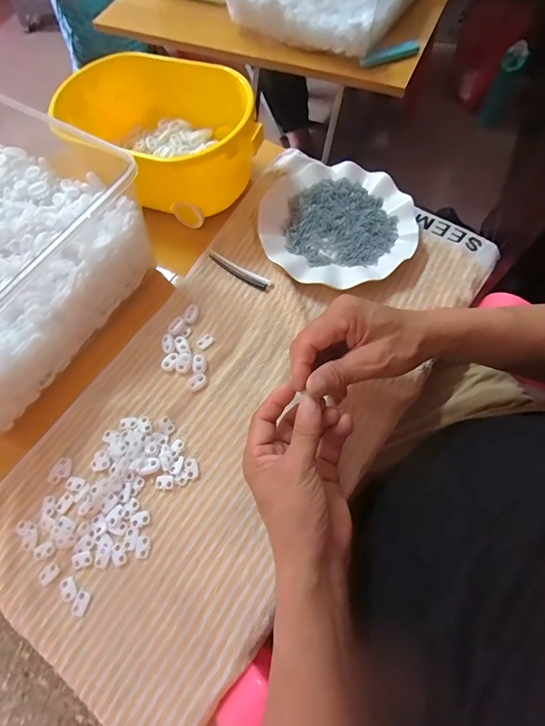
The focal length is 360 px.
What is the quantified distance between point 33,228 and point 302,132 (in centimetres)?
102.2

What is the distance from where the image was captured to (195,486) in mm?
348

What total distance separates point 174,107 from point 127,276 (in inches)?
10.63

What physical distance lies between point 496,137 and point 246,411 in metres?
1.542

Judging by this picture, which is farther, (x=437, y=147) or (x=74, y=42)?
(x=437, y=147)

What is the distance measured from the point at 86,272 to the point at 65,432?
167 millimetres

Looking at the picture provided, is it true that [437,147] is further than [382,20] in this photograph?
Yes

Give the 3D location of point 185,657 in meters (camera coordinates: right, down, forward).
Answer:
(-0.070, 0.240, 0.296)

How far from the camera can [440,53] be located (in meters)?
1.161

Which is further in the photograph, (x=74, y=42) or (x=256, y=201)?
(x=74, y=42)

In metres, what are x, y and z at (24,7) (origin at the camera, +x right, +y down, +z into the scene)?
(-1.085, -1.559, 1.596)

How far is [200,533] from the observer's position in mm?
334

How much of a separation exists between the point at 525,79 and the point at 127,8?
4.016ft

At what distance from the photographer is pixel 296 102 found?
106.4 centimetres

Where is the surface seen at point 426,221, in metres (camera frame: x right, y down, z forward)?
(0.190, -0.175, 0.450)

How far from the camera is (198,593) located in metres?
0.316

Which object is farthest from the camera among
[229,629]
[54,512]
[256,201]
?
[256,201]

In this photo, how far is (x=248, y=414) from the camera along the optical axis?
1.228 feet

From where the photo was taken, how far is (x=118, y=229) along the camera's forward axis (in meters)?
0.363

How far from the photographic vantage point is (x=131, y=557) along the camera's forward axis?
1.071 feet

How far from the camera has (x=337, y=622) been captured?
256mm

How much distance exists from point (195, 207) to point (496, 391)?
0.416m

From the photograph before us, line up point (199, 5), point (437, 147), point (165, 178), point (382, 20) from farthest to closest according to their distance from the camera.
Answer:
point (437, 147), point (199, 5), point (382, 20), point (165, 178)
